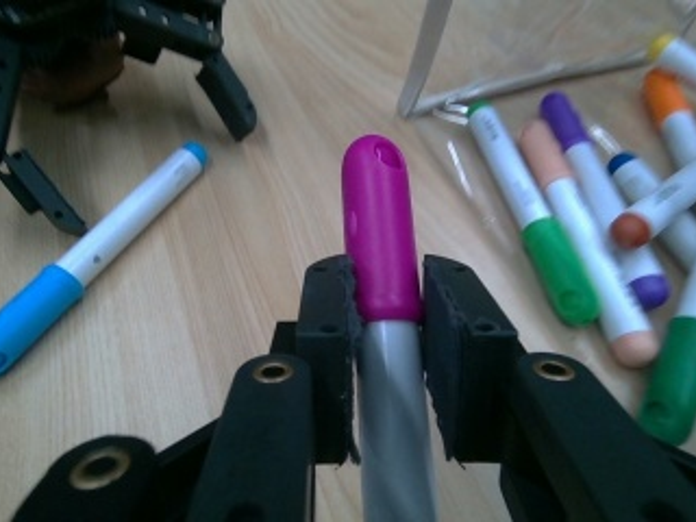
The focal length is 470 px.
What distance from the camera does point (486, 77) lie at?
29.7cm

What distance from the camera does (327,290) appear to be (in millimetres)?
90

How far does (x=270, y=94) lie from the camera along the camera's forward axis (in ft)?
0.931

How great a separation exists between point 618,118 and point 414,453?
0.860 feet

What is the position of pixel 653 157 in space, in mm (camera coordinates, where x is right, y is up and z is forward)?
(164, 55, 252)

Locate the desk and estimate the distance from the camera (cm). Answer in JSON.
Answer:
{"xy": [214, 283], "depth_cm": 20.0}

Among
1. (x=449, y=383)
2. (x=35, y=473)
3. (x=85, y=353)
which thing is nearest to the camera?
(x=449, y=383)

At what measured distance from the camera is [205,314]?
191mm

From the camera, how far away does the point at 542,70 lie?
0.941 ft

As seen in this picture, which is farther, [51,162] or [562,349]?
[51,162]

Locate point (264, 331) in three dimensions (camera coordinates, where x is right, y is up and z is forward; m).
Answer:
(-0.033, -0.028, 0.187)

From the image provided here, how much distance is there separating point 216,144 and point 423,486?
214mm

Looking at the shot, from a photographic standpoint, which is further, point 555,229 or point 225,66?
point 225,66

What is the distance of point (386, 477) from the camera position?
0.089m

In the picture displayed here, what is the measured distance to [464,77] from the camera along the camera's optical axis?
296 mm

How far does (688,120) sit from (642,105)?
0.038m

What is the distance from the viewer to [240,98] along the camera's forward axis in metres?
0.237
